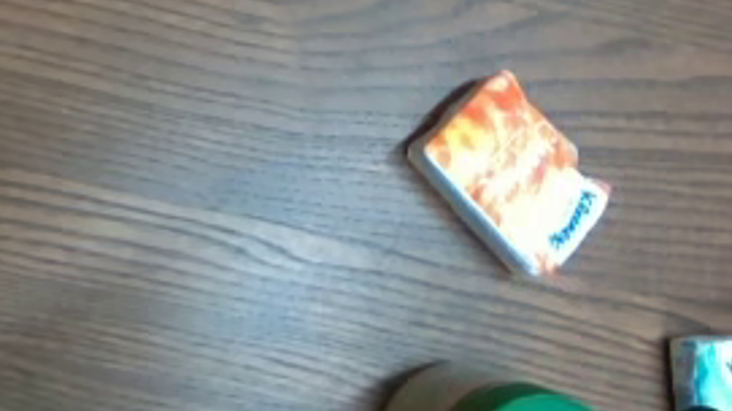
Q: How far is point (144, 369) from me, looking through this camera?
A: 0.358 metres
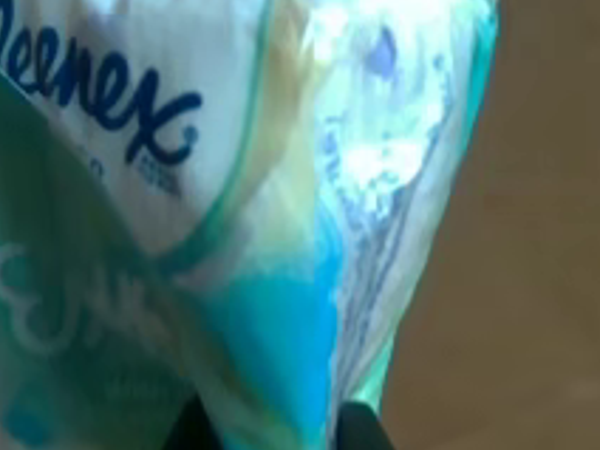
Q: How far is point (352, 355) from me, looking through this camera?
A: 0.080 metres
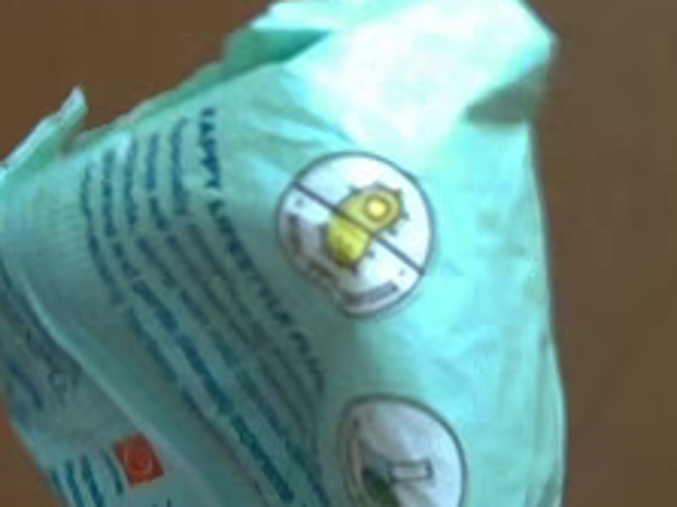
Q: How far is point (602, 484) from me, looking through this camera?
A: 0.281 metres
